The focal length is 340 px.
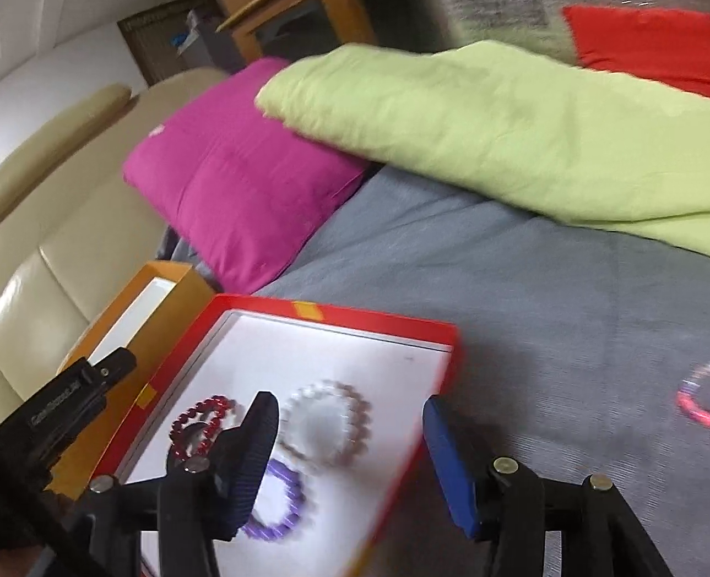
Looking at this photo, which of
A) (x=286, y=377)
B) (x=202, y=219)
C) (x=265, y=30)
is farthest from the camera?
(x=265, y=30)

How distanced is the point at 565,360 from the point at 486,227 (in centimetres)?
15.8

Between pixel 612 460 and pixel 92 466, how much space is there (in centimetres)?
46.0

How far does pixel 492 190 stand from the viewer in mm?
293

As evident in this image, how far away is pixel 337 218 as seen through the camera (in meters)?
0.396

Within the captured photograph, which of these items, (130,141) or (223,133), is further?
(130,141)

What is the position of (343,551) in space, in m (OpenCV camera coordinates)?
(-0.005, 0.139, 0.140)

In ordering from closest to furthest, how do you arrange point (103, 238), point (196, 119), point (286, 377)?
point (286, 377), point (196, 119), point (103, 238)

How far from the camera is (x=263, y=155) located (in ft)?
1.276

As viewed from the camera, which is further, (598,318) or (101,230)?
(101,230)

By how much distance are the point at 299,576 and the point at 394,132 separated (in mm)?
363

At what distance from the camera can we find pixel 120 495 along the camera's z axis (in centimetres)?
5.7

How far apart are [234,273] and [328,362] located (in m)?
0.186

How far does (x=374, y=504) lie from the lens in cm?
15.6

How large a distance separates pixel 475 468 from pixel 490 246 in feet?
0.794

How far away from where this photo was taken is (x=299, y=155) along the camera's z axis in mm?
392

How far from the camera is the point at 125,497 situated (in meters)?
0.059

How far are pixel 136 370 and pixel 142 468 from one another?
4.24 inches

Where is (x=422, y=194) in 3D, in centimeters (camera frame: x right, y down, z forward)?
(7.8, -11.0, 37.7)

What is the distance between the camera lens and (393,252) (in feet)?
1.048

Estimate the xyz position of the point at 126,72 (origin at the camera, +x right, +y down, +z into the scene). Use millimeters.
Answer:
(-2599, -2564, 2647)

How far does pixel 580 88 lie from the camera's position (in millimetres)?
275

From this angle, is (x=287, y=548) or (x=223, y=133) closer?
(x=287, y=548)
